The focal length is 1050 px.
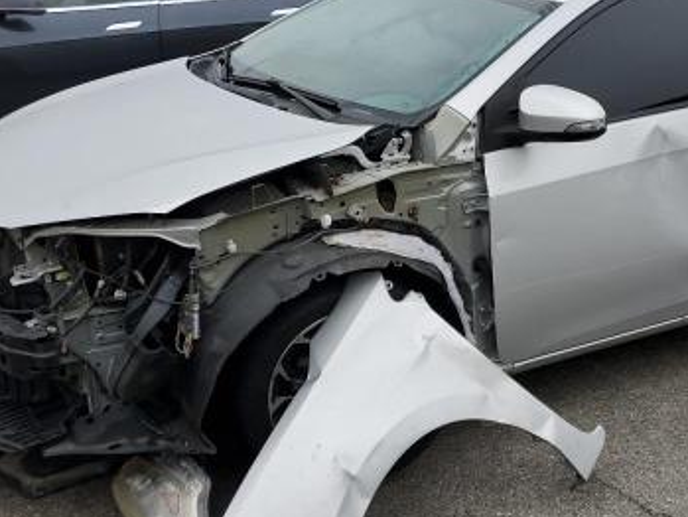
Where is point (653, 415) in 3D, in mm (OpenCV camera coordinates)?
(1123, 570, 3753)

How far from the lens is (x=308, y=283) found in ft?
9.64

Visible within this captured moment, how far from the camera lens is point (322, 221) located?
3.05 metres

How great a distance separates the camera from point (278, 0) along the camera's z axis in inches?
279

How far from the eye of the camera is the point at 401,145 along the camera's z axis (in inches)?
127

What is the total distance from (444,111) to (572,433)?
106cm

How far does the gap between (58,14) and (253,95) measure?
3225 mm

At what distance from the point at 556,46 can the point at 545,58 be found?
0.07 meters

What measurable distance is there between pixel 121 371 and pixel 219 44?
4234mm

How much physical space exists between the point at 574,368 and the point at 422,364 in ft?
4.52

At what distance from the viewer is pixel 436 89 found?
337cm

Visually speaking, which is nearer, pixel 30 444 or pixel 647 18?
pixel 30 444

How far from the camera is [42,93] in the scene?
6.39m

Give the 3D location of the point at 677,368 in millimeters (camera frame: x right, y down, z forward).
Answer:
(1329, 438, 4115)

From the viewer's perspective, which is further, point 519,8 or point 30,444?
point 519,8

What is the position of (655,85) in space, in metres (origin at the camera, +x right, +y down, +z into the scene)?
(1.08, -0.60, 3.58)

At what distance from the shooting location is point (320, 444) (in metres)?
2.77

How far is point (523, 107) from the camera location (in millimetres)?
3175

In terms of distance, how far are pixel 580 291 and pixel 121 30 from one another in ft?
13.2

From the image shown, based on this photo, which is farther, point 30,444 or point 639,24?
point 639,24

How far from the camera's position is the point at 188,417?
2.98 m
